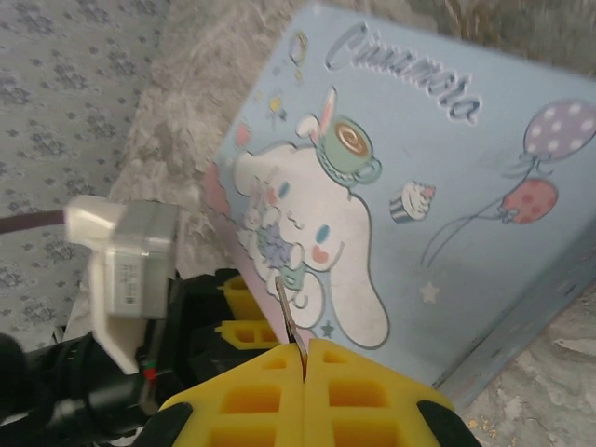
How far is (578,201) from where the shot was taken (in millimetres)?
88

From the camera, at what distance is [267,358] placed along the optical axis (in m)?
0.082

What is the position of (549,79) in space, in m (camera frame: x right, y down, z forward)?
(0.068, -0.039, 0.099)

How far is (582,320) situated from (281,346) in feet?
0.415

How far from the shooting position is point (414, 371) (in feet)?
0.355

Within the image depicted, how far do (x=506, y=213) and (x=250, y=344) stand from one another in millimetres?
128

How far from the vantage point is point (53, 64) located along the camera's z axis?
1.866ft

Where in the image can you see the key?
[287,312]

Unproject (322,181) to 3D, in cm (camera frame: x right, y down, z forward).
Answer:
(0.9, -1.8, 15.2)

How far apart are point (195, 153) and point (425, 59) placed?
32.9 cm

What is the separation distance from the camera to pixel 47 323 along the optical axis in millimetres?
631

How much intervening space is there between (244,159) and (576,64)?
0.162 metres

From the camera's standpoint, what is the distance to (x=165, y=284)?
0.509 feet

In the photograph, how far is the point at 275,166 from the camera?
0.579ft

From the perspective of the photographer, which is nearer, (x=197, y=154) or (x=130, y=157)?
(x=197, y=154)

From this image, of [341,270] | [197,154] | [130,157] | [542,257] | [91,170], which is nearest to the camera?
[542,257]

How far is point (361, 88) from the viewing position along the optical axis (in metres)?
0.147

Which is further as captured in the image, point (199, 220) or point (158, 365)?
point (199, 220)
